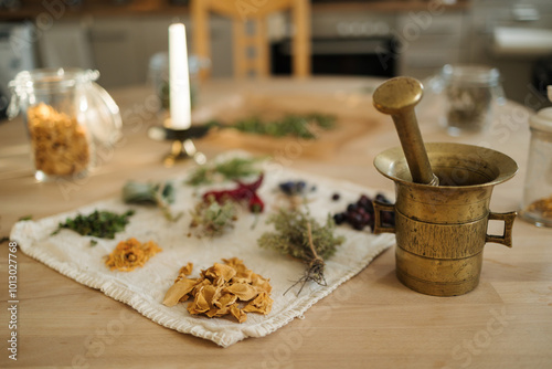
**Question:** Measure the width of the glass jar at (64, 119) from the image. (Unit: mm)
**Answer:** 112 millimetres

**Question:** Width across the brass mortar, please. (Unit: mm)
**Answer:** 134 millimetres

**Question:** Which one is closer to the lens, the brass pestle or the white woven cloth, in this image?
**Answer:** The brass pestle

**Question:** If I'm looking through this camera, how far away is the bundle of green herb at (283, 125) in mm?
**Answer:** 1106 millimetres

